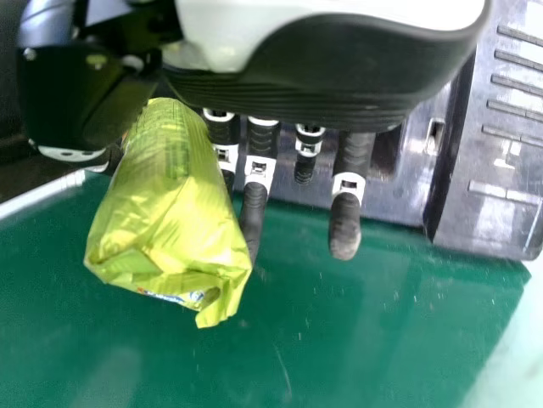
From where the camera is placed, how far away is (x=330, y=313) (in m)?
0.159

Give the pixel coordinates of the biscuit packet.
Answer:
(170, 213)

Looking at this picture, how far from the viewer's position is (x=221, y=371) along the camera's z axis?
4.54 inches

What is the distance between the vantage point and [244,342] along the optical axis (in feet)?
0.435

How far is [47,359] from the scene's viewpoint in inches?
3.80

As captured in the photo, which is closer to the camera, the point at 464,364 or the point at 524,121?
the point at 464,364

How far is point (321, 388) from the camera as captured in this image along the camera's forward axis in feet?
0.366

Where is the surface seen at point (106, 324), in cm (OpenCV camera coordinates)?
(-8.6, 6.8, 12.6)

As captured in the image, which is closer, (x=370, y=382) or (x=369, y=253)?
(x=370, y=382)

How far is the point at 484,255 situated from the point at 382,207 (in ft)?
0.344

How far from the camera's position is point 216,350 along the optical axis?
126 mm

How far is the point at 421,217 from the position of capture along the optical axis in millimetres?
246

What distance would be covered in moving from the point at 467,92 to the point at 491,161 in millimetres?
53

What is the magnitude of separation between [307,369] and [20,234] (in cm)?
21.5

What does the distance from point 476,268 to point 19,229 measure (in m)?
0.356

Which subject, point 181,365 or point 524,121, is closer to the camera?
point 181,365

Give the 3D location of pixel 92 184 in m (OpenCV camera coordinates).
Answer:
(-0.192, 0.001, 0.275)

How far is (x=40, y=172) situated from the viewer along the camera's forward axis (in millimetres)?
224
